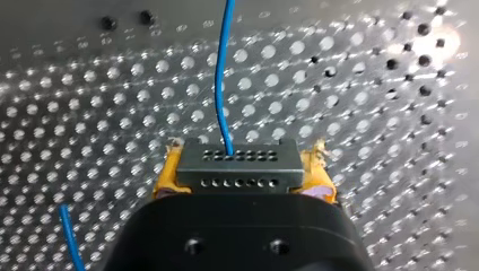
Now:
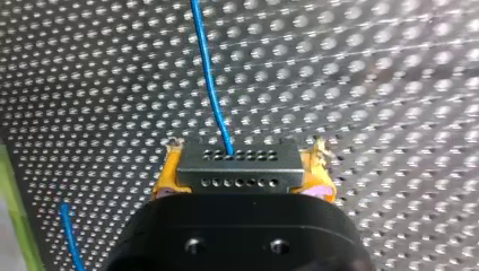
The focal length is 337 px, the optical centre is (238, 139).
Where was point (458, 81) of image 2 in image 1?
hidden
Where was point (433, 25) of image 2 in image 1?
hidden
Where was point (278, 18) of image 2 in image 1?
[43, 149]
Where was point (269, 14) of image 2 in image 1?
[34, 144]
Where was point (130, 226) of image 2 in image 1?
on the gripper
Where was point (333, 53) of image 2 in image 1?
[97, 182]
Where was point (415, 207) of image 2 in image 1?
out of view
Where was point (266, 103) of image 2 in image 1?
[46, 224]
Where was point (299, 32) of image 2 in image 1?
[65, 162]
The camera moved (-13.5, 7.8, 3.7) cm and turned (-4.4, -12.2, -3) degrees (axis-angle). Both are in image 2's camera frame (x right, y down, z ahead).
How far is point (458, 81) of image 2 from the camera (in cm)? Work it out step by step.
Same point in image 1: hidden, so can't triangulate
Estimated depth ~ 24.9 cm
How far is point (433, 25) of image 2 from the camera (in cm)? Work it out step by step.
Same point in image 1: hidden, so can't triangulate
Estimated depth ~ 24.3 cm
